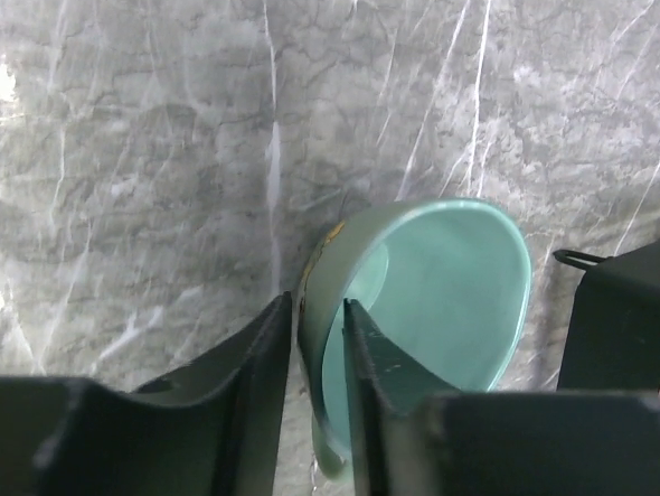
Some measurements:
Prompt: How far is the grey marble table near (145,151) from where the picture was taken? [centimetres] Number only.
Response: 14.0

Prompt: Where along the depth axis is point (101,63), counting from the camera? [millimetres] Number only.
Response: 127

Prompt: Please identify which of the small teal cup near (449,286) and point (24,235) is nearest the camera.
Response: point (24,235)

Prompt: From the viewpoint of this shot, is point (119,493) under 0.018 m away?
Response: no

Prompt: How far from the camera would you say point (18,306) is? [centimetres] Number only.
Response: 13.6

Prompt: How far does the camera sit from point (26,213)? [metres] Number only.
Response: 0.130

